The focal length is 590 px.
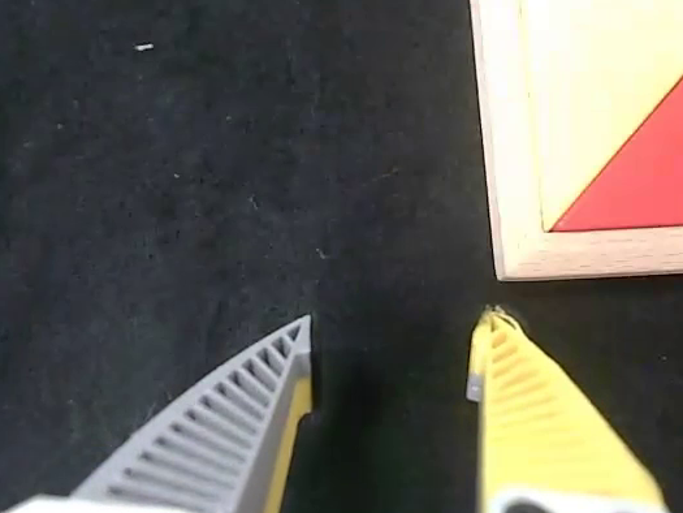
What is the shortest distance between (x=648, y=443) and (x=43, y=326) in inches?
5.71

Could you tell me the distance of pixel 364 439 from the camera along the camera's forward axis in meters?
0.140

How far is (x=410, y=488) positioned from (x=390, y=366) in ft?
0.091

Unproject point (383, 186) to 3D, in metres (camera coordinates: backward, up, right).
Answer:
(-0.144, 0.017, 0.010)

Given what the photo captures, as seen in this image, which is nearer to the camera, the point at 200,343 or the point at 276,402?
the point at 276,402

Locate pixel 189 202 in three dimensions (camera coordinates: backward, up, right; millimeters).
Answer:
(-146, 13, -38)

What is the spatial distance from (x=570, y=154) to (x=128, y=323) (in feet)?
0.372

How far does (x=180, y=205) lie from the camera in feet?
0.479

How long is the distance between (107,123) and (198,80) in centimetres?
2.5

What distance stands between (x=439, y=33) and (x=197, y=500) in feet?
0.387

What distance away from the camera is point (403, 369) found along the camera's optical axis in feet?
0.461

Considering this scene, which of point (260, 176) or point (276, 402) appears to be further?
point (260, 176)

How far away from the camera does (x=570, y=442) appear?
0.090 metres

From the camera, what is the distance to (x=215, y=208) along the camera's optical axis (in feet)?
0.478

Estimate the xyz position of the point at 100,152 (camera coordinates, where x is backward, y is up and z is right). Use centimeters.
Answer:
(-14.8, 2.6, -6.0)

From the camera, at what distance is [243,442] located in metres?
0.092

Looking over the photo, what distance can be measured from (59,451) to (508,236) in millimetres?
117

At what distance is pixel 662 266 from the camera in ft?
0.448

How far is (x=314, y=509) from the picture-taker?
0.459ft

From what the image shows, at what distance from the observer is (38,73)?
15.1 centimetres
